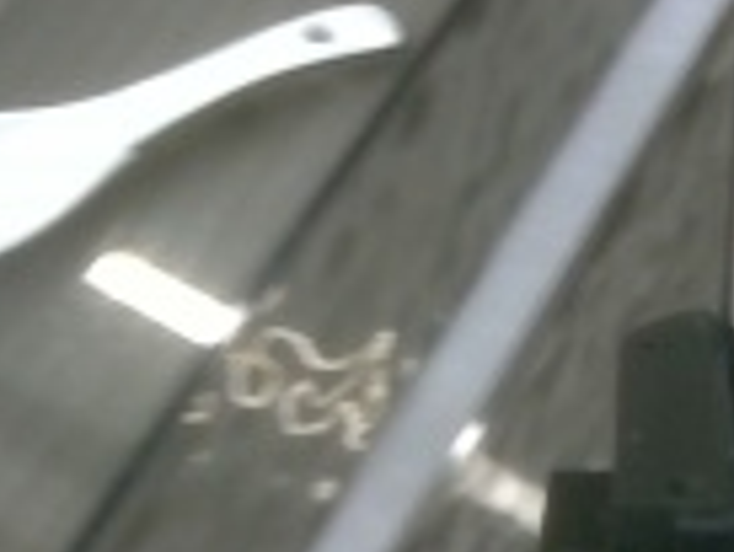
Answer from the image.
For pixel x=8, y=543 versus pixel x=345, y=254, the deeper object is pixel x=8, y=543.
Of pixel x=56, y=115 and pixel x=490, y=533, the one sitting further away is pixel x=56, y=115.
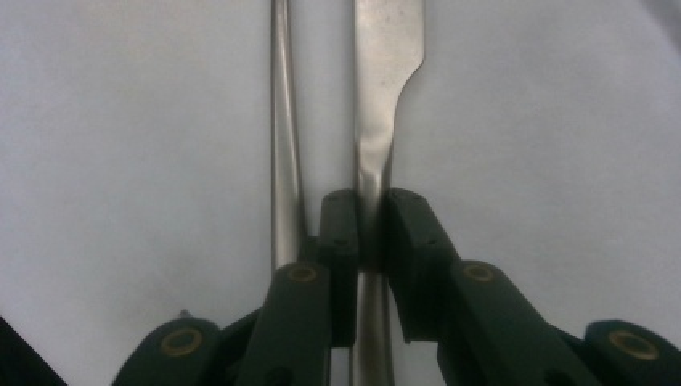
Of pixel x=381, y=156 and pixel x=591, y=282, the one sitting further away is pixel x=591, y=282.
